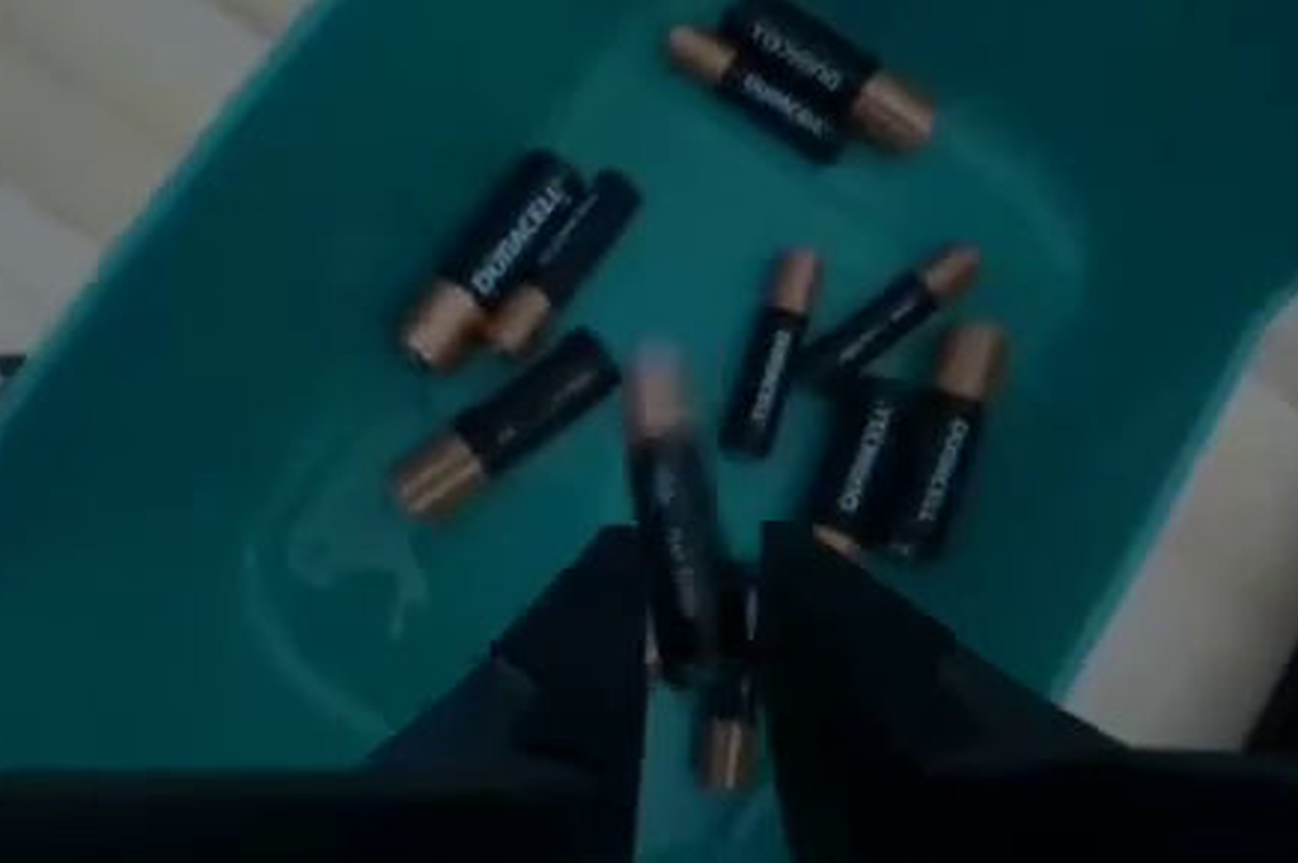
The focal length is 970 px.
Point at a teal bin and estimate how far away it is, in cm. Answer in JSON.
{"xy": [1219, 111], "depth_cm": 17.0}
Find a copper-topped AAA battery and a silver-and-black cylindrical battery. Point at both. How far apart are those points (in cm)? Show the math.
Copper-topped AAA battery: pixel (537, 194), depth ≈ 18.9 cm
Silver-and-black cylindrical battery: pixel (704, 58), depth ≈ 20.1 cm
Offset across the image ≈ 4.6 cm
Depth offset = 20.1 - 18.9 = 1.2 cm
Straight-line distance = √(offset across the image² + depth offset²) = √(4.6² + 1.2²) = 4.8 cm
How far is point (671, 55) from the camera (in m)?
0.204
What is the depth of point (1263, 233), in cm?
16.5
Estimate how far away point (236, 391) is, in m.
0.159
